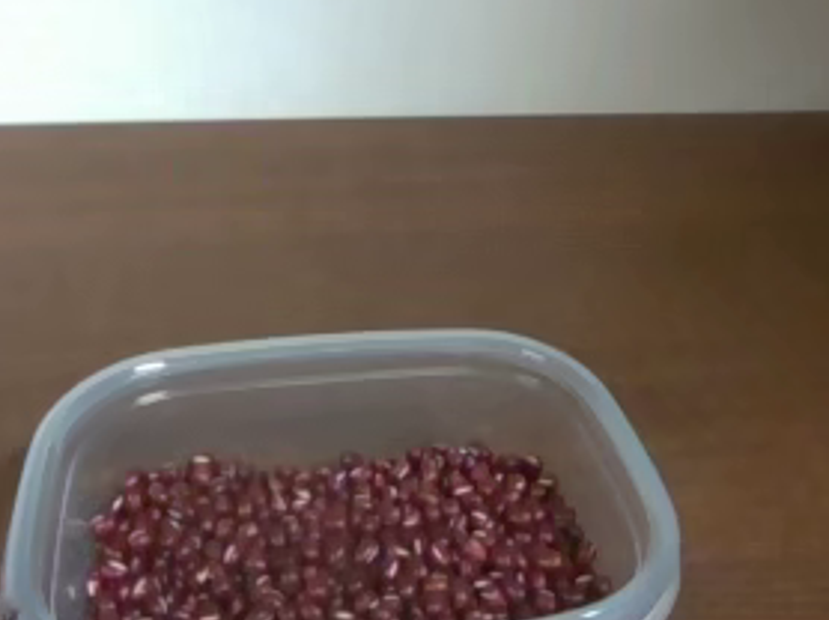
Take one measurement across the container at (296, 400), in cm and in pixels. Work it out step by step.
Physical size ≈ 16.1 cm
Edge pixels: (7, 543), (678, 543)
Apparent size = 678 - 7 = 671 px
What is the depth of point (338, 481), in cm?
29.5
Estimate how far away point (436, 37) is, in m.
0.630
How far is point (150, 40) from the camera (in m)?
0.587
